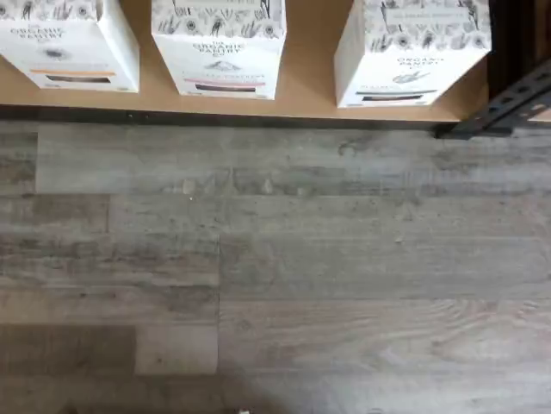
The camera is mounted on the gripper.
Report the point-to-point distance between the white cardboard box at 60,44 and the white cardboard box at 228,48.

0.168 meters

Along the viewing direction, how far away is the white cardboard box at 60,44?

0.516 meters

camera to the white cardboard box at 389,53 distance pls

0.487 meters

